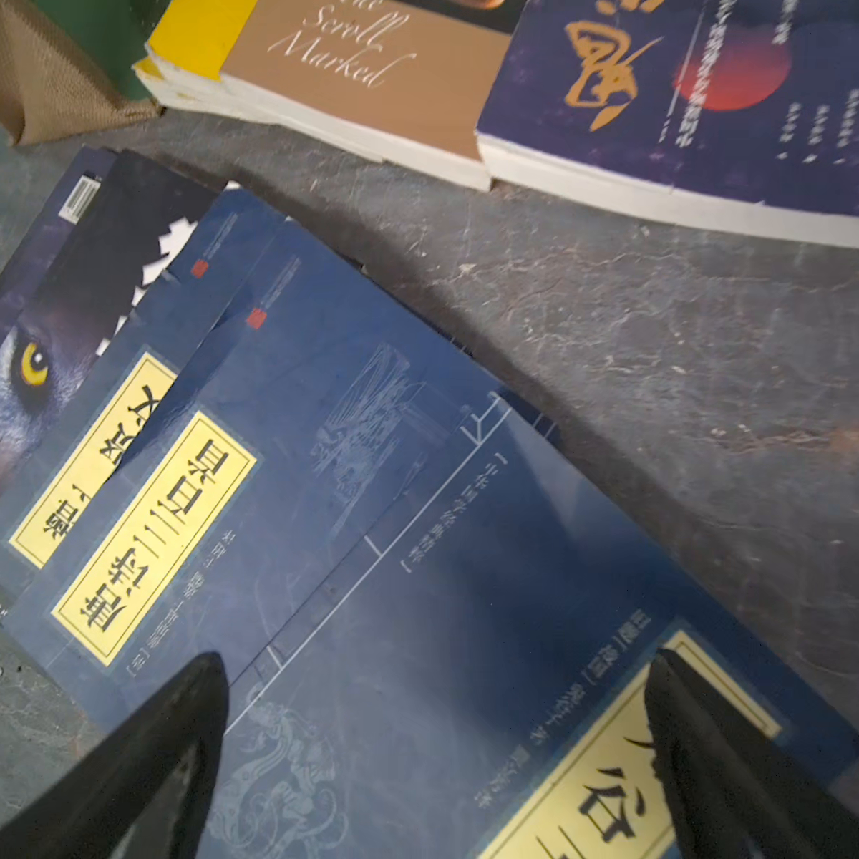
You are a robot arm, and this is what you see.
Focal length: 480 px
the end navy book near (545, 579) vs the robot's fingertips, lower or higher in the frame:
higher
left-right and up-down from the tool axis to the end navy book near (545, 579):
3.2 centimeters right, 2.1 centimeters down
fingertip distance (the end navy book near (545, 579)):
6.3 centimeters
